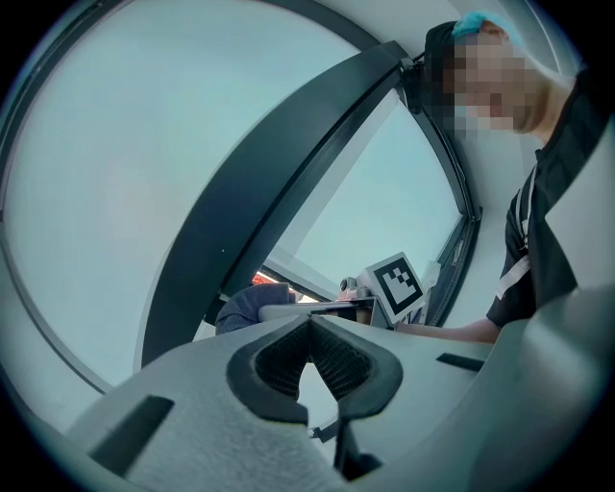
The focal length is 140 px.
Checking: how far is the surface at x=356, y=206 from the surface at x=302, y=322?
About 416 millimetres.

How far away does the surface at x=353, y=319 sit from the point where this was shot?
Close to 144 millimetres.

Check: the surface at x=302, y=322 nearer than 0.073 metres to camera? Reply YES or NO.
NO.

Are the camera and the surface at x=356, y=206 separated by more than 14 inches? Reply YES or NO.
YES.

